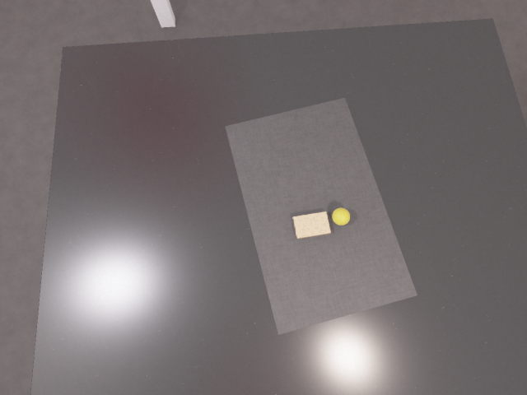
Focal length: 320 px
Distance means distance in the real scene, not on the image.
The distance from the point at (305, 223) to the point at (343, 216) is 0.086 meters.
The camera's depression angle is 76°.
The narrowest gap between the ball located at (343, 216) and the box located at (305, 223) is 0.010 meters.
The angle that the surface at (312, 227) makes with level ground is 0°.
